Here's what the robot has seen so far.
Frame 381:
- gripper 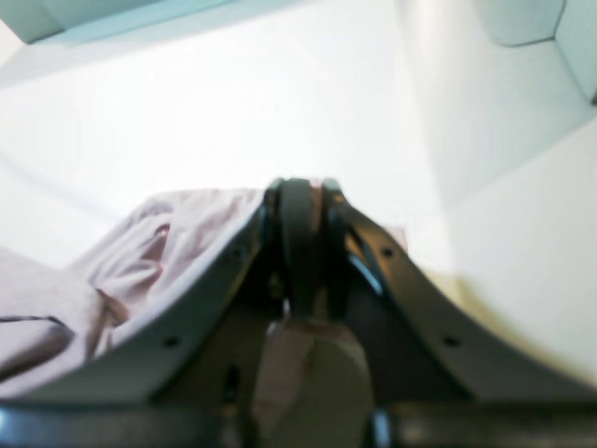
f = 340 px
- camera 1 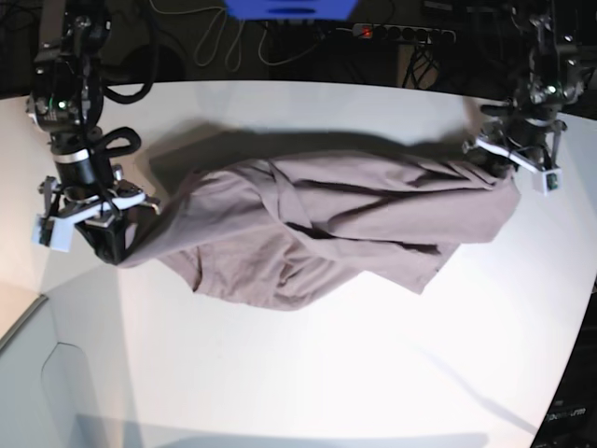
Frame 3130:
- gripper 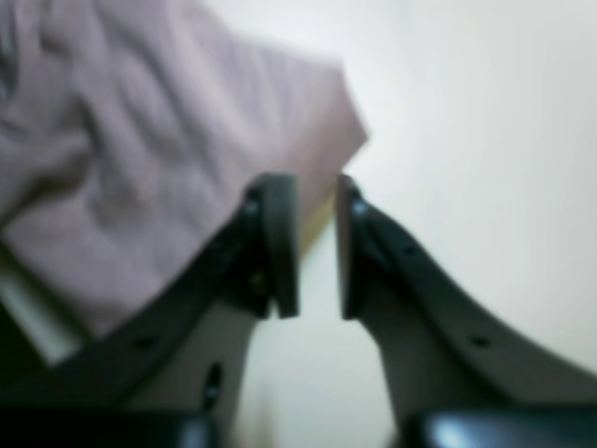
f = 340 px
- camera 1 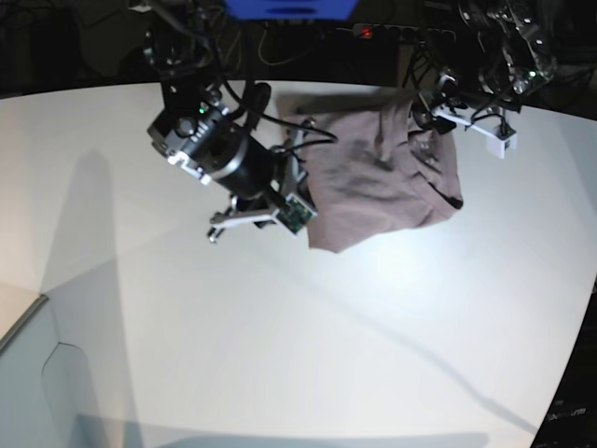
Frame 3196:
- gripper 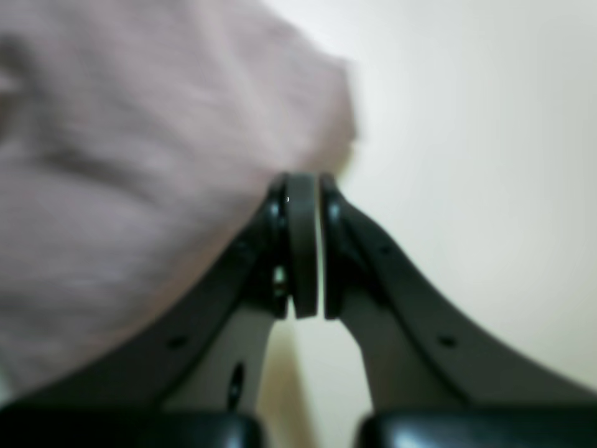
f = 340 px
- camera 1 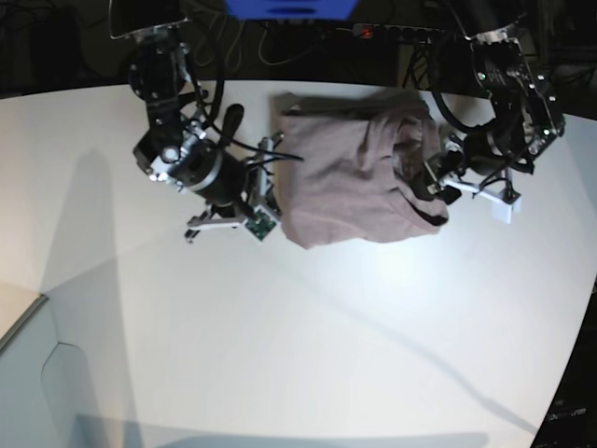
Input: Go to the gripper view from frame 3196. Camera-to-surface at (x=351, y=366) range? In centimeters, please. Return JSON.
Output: {"value_cm": 18.6}
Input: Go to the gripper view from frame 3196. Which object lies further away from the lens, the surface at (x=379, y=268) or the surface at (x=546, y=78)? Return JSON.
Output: {"value": "surface at (x=546, y=78)"}
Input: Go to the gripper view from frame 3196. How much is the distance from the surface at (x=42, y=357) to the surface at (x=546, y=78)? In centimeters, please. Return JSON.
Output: {"value_cm": 34.1}
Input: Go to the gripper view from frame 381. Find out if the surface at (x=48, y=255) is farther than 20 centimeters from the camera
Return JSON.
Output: {"value": true}
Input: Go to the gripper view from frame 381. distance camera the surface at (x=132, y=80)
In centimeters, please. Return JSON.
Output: {"value_cm": 51.8}
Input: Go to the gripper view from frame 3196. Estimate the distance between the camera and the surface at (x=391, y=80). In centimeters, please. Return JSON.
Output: {"value_cm": 21.3}
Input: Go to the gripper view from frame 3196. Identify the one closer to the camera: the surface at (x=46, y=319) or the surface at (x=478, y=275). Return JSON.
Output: {"value": "surface at (x=46, y=319)"}
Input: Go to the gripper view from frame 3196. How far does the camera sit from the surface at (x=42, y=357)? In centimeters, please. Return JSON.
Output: {"value_cm": 16.1}
